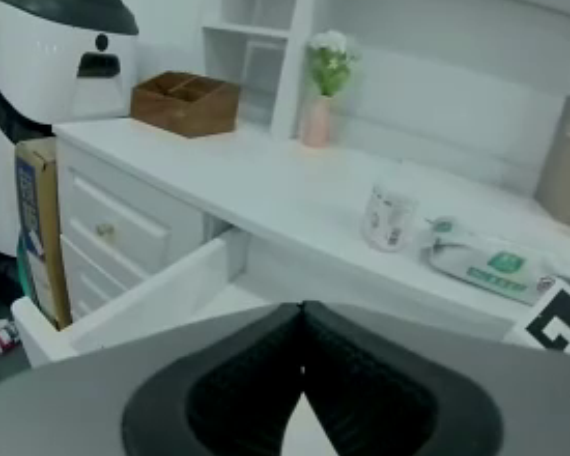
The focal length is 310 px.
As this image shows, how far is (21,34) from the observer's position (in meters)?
0.582

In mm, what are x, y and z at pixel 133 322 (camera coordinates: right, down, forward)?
(-144, 94, 291)

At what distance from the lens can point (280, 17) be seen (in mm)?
792

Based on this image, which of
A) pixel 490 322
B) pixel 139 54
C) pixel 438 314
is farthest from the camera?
pixel 139 54

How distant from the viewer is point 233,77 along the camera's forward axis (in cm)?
85.7

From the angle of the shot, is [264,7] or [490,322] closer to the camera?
[490,322]

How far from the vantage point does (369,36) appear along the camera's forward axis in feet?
2.350

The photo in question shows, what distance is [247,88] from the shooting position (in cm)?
92.3

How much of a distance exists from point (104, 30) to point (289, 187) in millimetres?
804

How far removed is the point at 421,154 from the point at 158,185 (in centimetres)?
66.8

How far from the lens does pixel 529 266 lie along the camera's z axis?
273 millimetres

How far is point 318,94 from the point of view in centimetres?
68.6

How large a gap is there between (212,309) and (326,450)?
0.207 m

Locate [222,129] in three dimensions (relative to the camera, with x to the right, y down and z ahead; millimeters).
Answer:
(-143, -219, 673)

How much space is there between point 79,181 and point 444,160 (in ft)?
2.759

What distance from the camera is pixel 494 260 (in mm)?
284

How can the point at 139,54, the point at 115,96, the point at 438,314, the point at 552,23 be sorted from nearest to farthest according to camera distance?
1. the point at 438,314
2. the point at 552,23
3. the point at 115,96
4. the point at 139,54

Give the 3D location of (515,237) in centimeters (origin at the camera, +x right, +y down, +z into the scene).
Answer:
(37.8, 3.0, 45.1)

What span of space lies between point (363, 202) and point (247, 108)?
0.619 metres

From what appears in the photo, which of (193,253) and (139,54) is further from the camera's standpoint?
(139,54)

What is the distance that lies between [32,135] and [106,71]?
29.7 centimetres

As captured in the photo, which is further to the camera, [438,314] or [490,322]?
[438,314]

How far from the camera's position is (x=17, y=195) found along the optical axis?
2.015 feet
